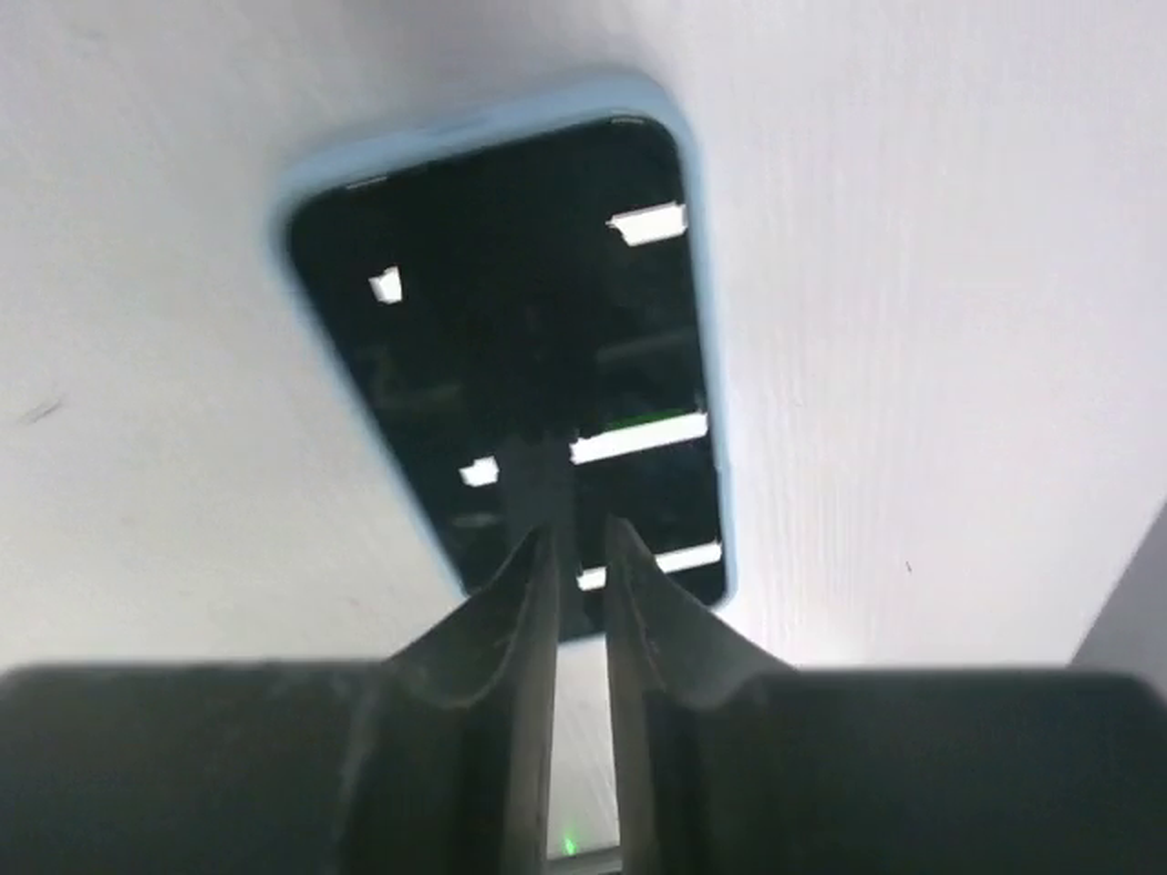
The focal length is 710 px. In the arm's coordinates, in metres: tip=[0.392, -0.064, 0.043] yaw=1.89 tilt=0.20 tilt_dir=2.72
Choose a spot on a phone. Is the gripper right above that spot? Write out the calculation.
Phone: at (496, 263)
Going straight down, the gripper lands at: (567, 458)
Gap right in the picture ≈ -0.012 m
Gap up in the picture ≈ 0.050 m
Picture right, in the arm's axes = (cos(yaw), sin(yaw)) = (cos(1.89), sin(1.89)) = (-0.314, 0.949)
Picture up, in the arm's axes = (-sin(yaw), cos(yaw)) = (-0.949, -0.314)
Move = gap right * picture right + gap up * picture up = -0.012 * (-0.314, 0.949) + 0.050 * (-0.949, -0.314) = (-0.044, -0.027) m
Target = tip + move = (0.392, -0.064) + (-0.044, -0.027) = (0.348, -0.091) m
Distance to move = sqrt((-0.044)^2 + (-0.027)^2) = 0.052 m
Lined up (within 0.02 m)? 0.052 >= 0.02, so no
